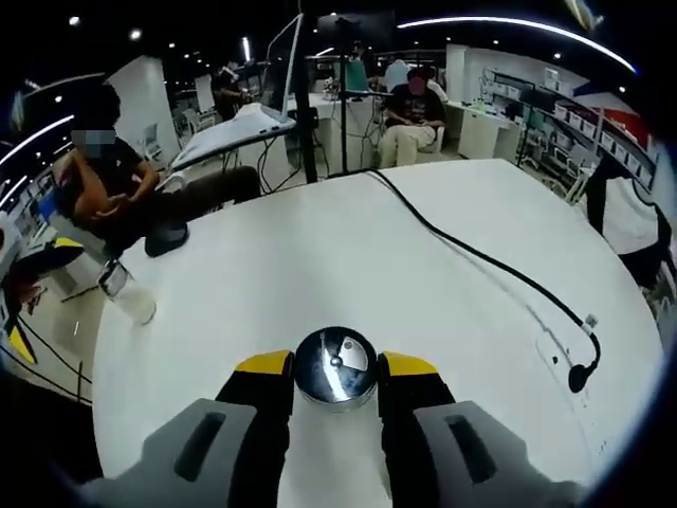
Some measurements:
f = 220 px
* **camera-nearest of the spot at (x=366, y=331) and the white table at pixel (x=349, y=254):** spot at (x=366, y=331)
* **depth to the seasoning bottle at pixel (x=335, y=366) (inches):** 3.8
* **depth excess of the spot at (x=425, y=91) over the spot at (x=408, y=200) (inches):** 41.9
